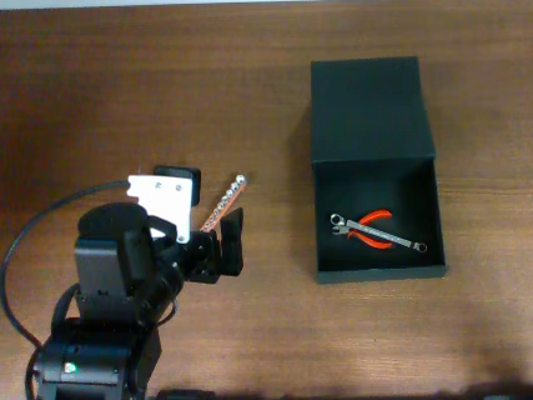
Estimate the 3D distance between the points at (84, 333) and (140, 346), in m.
0.047
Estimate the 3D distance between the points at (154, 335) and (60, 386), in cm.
7.9
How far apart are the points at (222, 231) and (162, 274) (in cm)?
8.7
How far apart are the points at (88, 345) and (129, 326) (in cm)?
4.5
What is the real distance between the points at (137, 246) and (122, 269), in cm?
2.3
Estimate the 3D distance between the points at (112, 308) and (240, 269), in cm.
16.6
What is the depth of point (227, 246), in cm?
62.0
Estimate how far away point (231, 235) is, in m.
0.620
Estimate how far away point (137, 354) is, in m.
0.461
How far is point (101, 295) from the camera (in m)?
0.482
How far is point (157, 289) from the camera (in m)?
0.538
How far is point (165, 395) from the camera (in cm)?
70.4
